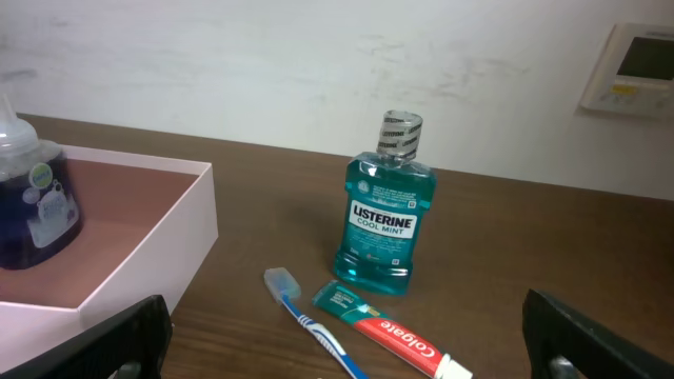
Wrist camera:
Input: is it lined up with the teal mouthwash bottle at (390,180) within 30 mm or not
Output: no
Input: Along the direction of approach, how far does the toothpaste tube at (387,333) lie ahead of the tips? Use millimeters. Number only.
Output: 132
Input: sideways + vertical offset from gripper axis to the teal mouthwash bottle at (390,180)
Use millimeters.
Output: 44 to the right, 38 down
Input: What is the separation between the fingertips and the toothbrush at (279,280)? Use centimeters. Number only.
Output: 23.6
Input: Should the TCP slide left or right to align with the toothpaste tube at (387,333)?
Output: right
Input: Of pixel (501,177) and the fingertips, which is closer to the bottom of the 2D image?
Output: the fingertips
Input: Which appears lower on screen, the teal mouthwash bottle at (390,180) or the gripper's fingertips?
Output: the gripper's fingertips
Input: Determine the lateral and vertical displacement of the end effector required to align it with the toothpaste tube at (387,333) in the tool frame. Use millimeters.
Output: 42 to the right, 151 down
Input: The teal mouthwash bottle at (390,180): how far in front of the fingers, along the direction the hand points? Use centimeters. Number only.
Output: 18.3
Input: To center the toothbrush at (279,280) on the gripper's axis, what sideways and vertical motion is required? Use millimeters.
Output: 52 to the left, 140 down
